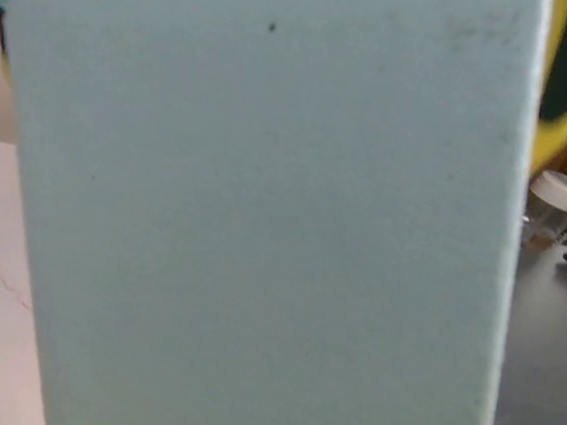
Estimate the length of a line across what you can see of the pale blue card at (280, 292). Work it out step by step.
Physical span: about 4.3 cm
Opposite edges: (32, 292), (512, 292)
Span in the image = 512 - 32 = 480 px
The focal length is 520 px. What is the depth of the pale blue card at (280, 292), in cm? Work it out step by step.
Depth = focal length * physical span / span in the image = 520 * 4.3 / 480 = 4.7 cm
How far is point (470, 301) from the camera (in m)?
0.045
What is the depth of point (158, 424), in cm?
4.9
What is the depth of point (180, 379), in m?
0.048
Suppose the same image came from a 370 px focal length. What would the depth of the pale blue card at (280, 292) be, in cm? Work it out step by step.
Depth = focal length * physical span / span in the image = 370 * 4.3 / 480 = 3.3 cm
